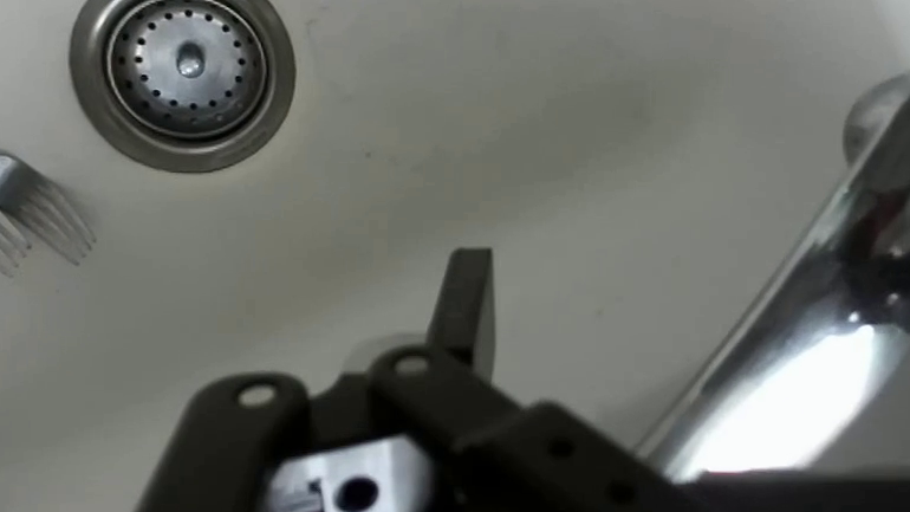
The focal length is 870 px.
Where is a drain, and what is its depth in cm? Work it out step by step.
Position in the image: (182, 58)
Edges: (70, 65), (293, 65)
Span in pixels = 293 - 70 = 223 px
Actual span: about 11.5 cm
Distance = focal length * actual span / span in pixels = 870 * 11.5 / 223 = 44.9 cm
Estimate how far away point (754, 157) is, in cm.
47.5
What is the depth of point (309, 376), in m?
0.49
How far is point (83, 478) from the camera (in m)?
0.48
